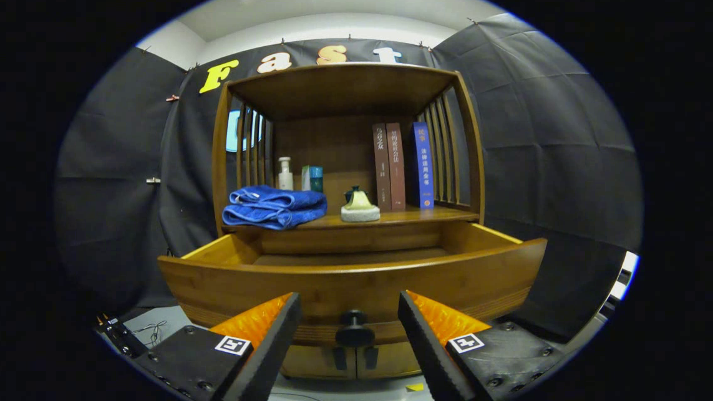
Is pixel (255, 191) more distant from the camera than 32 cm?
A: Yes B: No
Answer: A
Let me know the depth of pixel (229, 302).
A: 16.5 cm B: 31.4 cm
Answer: A
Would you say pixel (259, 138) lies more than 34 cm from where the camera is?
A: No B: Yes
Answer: B
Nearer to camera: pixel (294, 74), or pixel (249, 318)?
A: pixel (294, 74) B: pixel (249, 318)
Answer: B
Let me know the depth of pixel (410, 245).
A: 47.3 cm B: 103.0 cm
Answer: A
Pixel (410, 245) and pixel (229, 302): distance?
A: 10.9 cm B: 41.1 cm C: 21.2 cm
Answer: B
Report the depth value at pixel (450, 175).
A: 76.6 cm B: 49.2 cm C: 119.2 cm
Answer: B
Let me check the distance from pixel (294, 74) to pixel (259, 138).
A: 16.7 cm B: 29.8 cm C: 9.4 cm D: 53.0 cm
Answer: B
